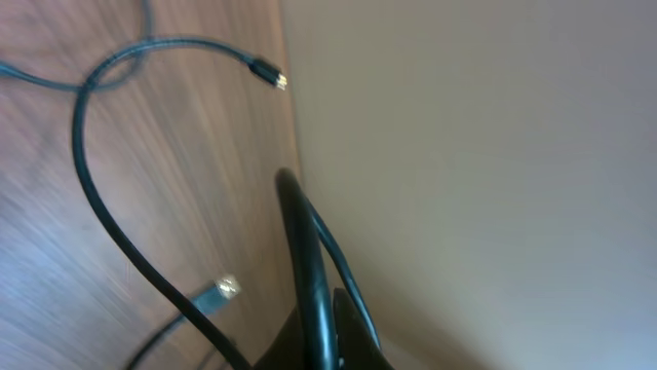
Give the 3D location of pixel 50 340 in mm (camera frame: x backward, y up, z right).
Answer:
(-388, -182, -328)

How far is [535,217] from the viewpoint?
1.480 ft

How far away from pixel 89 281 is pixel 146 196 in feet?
0.389

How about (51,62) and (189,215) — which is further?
(189,215)

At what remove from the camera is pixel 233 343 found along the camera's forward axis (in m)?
0.766

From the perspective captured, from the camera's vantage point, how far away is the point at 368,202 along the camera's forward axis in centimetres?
65.1

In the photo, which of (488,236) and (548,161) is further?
(488,236)

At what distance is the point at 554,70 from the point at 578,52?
24mm

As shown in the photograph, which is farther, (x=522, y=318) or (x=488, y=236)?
(x=522, y=318)

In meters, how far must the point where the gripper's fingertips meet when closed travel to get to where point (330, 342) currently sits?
0.034

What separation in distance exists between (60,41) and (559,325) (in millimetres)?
762

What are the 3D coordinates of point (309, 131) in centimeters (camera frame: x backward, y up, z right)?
(-61.5, 10.1, -3.6)

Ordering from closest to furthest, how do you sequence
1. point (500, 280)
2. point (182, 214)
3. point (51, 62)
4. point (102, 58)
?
point (51, 62) < point (102, 58) < point (182, 214) < point (500, 280)

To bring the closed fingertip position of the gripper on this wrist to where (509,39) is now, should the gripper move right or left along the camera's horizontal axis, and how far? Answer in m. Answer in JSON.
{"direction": "right", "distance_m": 0.185}

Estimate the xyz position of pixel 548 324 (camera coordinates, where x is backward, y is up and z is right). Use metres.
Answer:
(-0.564, -0.237, 0.376)

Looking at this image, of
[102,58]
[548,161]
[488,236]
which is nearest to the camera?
[102,58]

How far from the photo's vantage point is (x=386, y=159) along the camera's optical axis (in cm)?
54.6

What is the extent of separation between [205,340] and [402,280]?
1.427 feet

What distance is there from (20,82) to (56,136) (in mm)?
53

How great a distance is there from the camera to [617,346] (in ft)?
1.680

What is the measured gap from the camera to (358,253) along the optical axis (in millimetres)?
798

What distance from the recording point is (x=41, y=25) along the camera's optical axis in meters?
0.271

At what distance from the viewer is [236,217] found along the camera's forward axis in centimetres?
59.0

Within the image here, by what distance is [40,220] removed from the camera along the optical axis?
1.076 ft

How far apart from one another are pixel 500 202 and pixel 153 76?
47.2 centimetres

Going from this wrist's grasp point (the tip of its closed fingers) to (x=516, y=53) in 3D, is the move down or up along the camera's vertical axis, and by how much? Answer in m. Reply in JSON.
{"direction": "up", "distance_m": 0.170}

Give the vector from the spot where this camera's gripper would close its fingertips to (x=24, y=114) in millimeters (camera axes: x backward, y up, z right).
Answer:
(-189, 95, -263)
